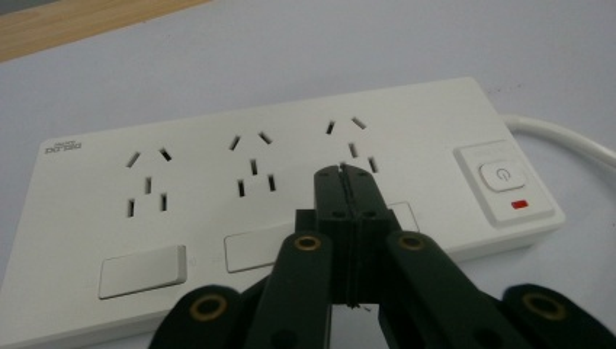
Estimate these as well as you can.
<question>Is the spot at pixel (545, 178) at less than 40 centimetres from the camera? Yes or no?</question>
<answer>yes</answer>
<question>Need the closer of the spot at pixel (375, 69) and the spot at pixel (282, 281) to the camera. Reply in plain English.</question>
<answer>It's the spot at pixel (282, 281).</answer>
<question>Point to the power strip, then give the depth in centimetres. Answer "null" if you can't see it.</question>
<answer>(218, 182), 13 centimetres</answer>
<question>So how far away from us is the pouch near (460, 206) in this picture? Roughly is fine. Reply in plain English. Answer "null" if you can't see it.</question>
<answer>null</answer>
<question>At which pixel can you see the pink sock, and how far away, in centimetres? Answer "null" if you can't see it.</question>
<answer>null</answer>
